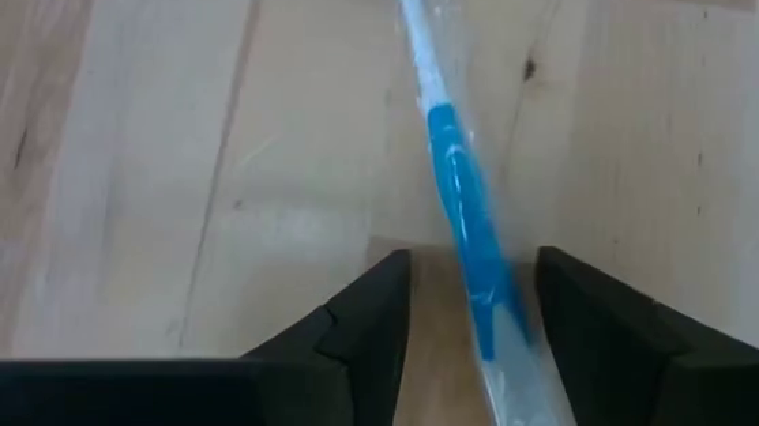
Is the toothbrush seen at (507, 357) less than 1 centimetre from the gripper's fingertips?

no

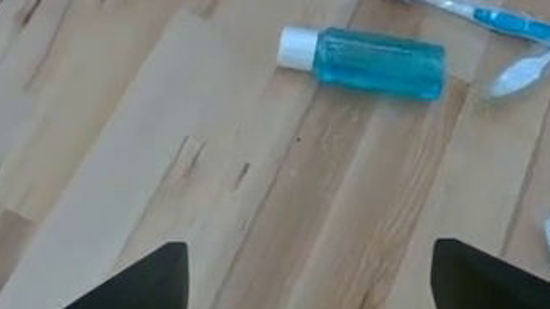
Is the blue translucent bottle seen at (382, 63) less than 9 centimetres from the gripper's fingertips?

no

